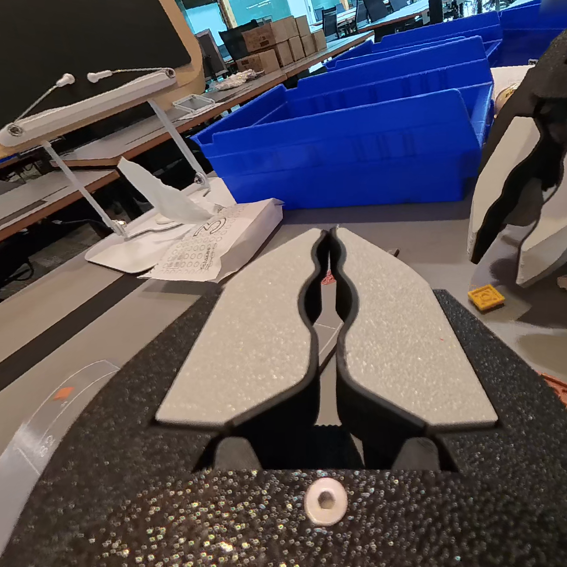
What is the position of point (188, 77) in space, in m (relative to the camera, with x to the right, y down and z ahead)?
(-0.130, -0.296, 0.507)

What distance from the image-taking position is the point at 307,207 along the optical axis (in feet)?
1.29

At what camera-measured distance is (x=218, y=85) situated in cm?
234.7

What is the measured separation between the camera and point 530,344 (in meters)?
0.18

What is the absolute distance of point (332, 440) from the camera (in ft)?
0.60

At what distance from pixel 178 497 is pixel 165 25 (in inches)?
23.31

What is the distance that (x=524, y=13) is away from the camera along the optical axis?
599 mm

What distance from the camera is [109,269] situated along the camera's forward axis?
17.74 inches

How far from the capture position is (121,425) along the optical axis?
0.07m

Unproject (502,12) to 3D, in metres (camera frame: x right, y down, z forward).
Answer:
(0.451, -0.560, 0.633)

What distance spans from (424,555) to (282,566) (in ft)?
0.06

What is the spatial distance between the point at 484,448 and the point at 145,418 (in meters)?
0.06

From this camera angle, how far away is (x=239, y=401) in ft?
0.23

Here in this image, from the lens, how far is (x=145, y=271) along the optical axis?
415 mm

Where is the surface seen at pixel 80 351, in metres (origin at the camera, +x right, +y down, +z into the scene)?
(-0.168, 0.056, 0.332)

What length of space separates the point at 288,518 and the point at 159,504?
1.8 centimetres
